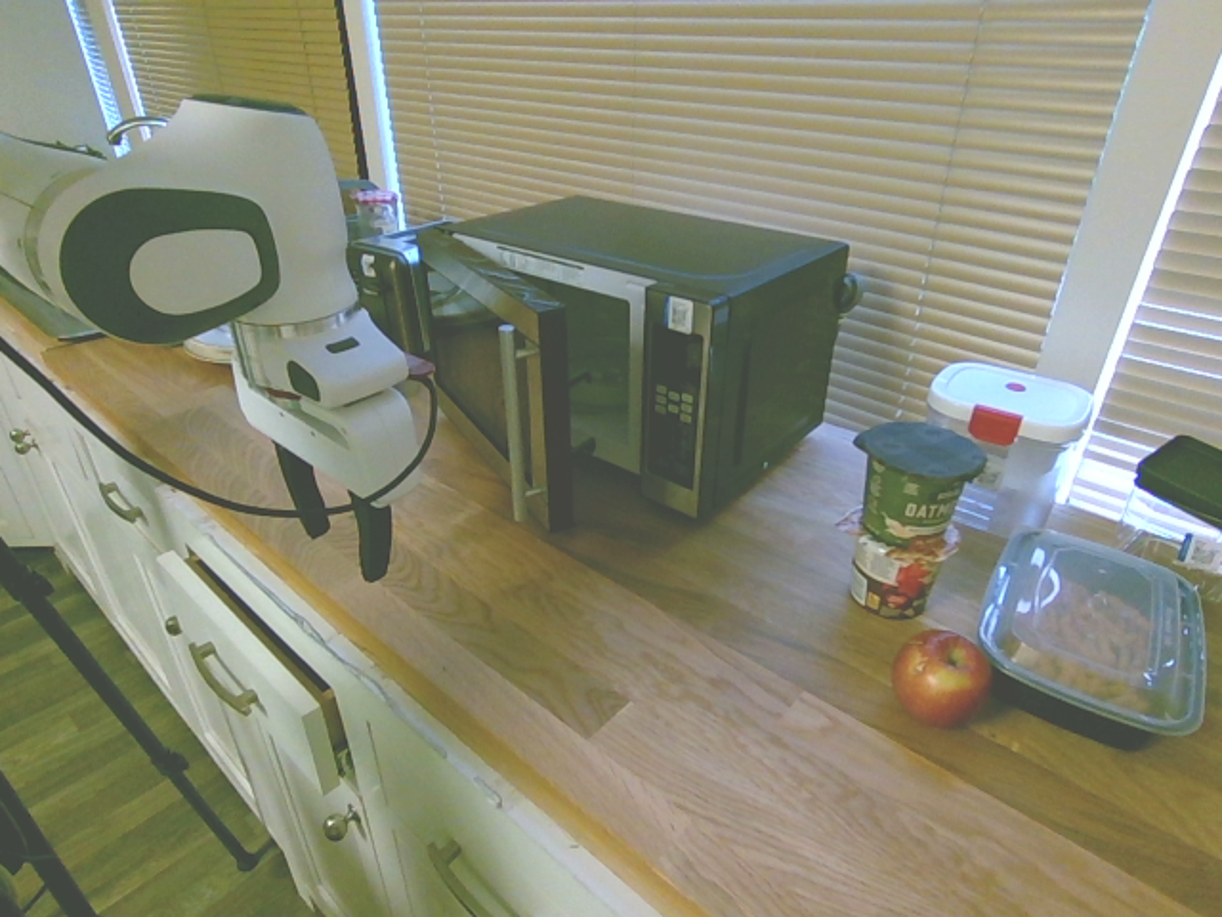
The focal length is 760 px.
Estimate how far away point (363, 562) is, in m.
0.592
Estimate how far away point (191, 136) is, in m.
0.423
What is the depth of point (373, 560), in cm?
59.4
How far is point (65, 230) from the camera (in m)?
0.387
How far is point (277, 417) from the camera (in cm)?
57.7
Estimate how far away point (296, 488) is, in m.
0.625
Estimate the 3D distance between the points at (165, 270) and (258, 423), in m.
0.218
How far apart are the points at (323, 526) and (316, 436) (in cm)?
14.1
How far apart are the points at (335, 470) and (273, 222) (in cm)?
17.6
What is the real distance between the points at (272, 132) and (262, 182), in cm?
2.9
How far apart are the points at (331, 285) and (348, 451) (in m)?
0.111
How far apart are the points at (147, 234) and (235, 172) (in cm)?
6.8
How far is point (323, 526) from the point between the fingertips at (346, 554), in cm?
4.1
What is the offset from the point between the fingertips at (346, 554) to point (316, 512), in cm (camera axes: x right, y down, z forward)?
-3.0, -3.4, 1.1
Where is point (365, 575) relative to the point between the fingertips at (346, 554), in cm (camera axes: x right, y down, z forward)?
2.8, 1.2, -3.7
